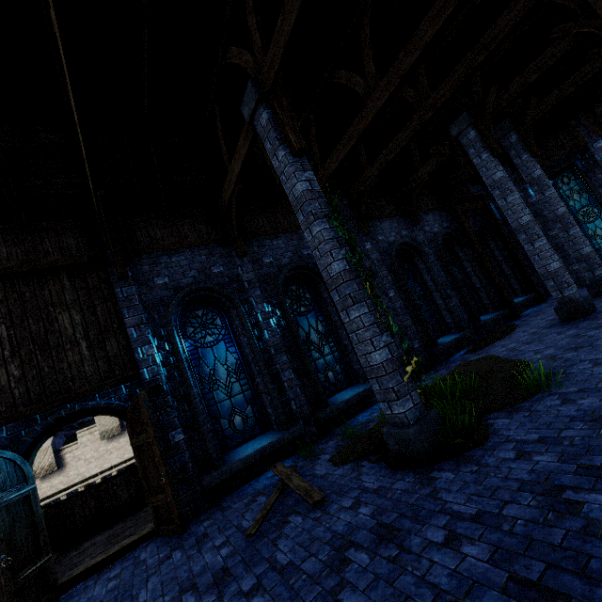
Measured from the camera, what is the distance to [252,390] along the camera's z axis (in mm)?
7840

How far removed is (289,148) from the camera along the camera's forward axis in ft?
17.7

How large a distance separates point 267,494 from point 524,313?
13.9 metres

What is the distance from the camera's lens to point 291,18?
14.9 ft

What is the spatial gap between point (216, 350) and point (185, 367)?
118 cm

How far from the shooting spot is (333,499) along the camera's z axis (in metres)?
4.38

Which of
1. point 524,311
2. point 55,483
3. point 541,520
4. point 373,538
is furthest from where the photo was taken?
point 55,483

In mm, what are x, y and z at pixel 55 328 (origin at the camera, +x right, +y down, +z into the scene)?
(-5059, 573, 6215)

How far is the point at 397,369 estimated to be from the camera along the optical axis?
4707 millimetres

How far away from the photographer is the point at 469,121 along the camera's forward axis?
9727 millimetres

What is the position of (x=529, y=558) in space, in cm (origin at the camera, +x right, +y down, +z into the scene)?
(171, 193, 226)

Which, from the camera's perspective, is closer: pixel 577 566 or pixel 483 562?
pixel 577 566

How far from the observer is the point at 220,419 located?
7262 mm

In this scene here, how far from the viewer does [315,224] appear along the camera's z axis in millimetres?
5137

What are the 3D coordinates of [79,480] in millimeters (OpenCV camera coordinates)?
(-15305, 12381, 20797)

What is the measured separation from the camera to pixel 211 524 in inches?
210

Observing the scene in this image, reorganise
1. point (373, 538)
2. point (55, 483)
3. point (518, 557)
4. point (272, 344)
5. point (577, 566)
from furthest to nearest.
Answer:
point (55, 483)
point (272, 344)
point (373, 538)
point (518, 557)
point (577, 566)

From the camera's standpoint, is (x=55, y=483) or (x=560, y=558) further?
(x=55, y=483)

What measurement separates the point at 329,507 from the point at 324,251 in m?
3.82

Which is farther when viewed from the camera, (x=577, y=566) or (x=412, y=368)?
(x=412, y=368)

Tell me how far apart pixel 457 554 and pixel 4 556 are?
246 inches

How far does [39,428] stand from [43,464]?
819 inches

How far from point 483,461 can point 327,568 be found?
223 centimetres
